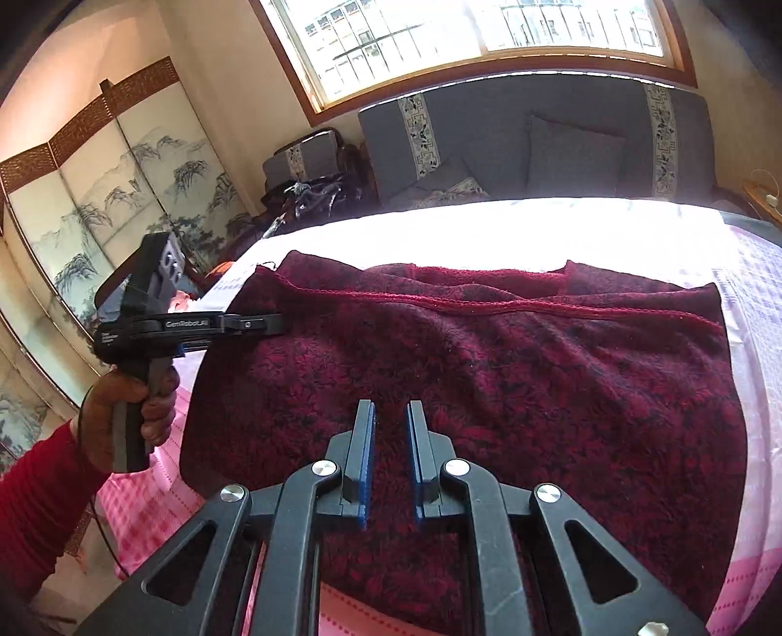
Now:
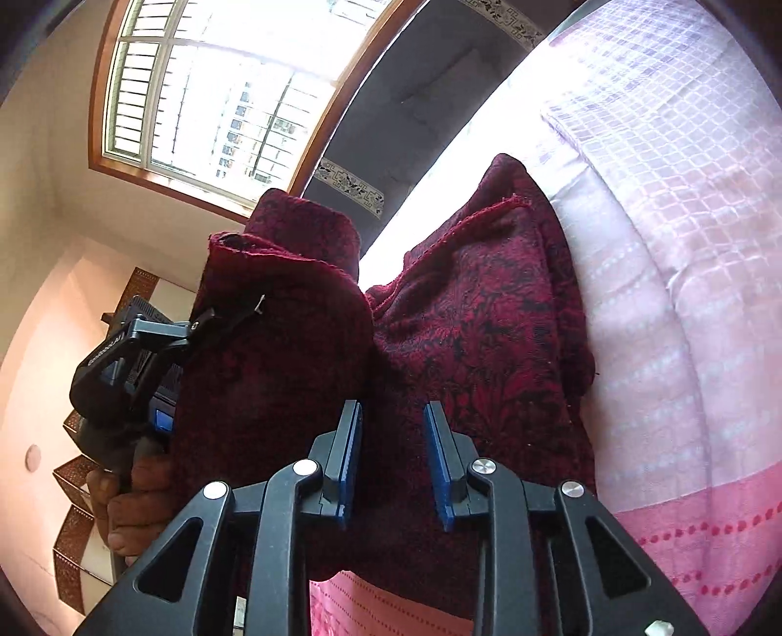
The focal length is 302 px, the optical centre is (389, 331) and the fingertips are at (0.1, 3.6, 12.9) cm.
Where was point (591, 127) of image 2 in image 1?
[754, 324]
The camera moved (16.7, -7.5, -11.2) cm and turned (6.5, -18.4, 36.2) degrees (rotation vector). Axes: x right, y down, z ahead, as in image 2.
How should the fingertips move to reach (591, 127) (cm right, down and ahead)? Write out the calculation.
In image 1: (754, 324)
Lens distortion: too large to triangulate
Depth ≈ 13.7 cm
Right of the camera ≈ 14.0 cm
Down from the camera ≈ -14.1 cm
Offset = (right, down, depth) − fingertips = (14.0, -14.1, 13.7) − (0.1, 3.6, 12.9) = (13.9, -17.7, 0.8) cm
Is that point where the fingertips would close? no
